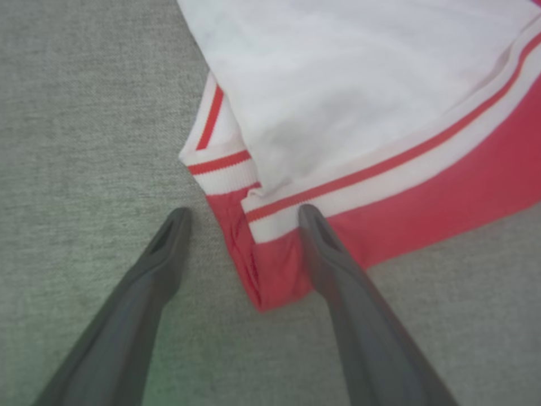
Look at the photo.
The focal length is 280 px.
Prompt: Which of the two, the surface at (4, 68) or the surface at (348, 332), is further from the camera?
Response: the surface at (4, 68)

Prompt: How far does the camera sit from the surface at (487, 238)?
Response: about 11.2 cm

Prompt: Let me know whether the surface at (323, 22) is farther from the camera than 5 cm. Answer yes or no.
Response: yes

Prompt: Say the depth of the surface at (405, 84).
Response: about 11.0 cm

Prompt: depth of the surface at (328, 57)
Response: about 10.8 cm

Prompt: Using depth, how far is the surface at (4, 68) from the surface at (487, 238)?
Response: about 20.8 cm

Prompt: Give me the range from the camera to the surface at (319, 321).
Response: about 10.4 cm

